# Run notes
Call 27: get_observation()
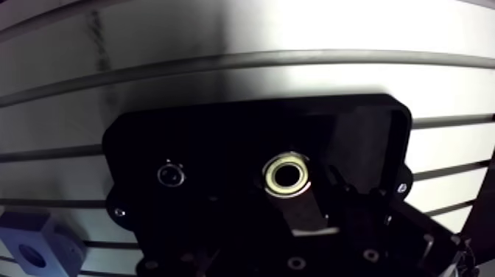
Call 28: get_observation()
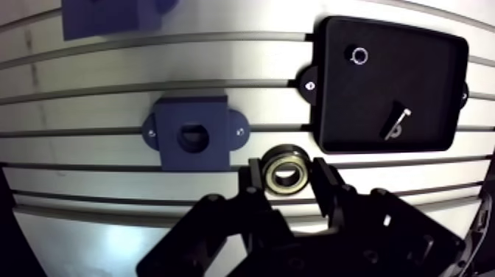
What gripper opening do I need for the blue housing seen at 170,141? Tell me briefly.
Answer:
83 millimeters or so.
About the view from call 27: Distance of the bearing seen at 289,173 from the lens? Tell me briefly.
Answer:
178 millimeters, roughly.
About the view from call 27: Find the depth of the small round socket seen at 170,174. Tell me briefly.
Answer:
Approximately 181 millimeters.
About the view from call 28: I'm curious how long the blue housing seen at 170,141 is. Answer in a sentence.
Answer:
That's around 118 millimeters.
